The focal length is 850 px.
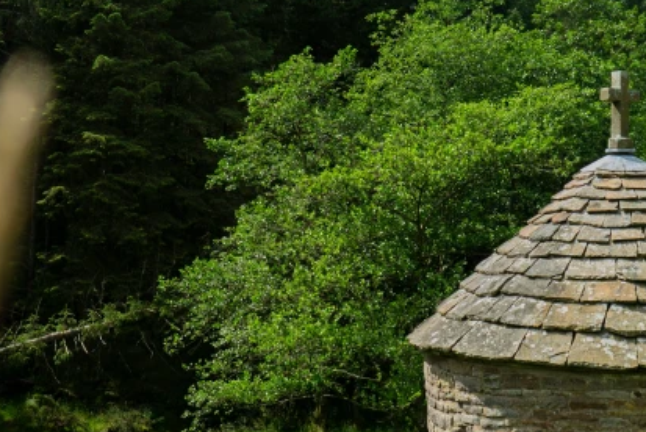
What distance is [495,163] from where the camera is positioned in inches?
493

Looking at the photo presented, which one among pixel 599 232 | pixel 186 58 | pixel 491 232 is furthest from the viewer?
pixel 186 58

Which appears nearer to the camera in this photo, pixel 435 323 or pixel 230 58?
pixel 435 323

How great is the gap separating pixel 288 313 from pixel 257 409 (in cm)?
450

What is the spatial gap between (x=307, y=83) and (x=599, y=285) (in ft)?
30.9

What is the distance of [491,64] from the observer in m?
15.5

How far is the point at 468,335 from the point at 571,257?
100cm

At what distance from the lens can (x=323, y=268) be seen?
40.0 ft

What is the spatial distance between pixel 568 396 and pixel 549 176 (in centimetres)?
810

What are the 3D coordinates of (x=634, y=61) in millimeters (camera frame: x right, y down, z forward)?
(6737, -3334, 17968)

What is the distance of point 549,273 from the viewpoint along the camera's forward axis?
644 centimetres

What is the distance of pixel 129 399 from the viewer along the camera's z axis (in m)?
16.8

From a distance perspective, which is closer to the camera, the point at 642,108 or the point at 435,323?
the point at 435,323

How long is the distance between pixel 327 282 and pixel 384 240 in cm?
120

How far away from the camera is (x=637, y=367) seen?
5686mm

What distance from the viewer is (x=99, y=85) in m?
17.3

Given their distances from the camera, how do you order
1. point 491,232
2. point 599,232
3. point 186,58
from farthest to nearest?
point 186,58 → point 491,232 → point 599,232

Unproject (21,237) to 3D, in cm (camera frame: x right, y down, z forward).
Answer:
(-653, 44, 1855)

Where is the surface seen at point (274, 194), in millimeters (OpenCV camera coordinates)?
(-848, -380, 14900)

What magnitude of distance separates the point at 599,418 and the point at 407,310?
627 centimetres

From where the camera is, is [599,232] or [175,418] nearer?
[599,232]

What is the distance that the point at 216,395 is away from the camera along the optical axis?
12538mm

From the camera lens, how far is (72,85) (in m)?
17.5
